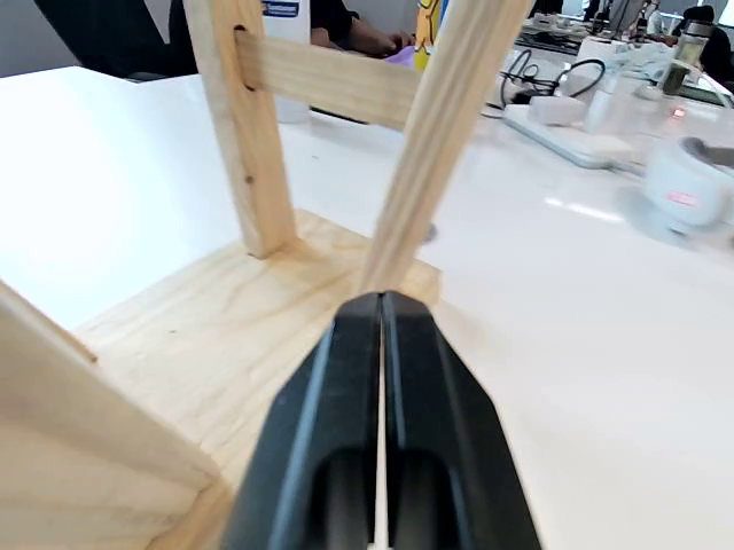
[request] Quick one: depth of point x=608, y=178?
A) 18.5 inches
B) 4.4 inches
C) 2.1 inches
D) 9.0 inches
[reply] A
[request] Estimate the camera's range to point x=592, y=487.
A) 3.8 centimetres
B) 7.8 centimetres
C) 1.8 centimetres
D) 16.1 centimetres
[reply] D
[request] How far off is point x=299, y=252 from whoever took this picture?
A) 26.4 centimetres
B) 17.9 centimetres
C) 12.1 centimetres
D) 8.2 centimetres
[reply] A
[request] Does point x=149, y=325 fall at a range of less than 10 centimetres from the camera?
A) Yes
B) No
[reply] B
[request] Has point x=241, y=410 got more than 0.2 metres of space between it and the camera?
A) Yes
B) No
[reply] B
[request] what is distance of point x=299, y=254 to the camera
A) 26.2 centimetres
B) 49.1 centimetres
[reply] A
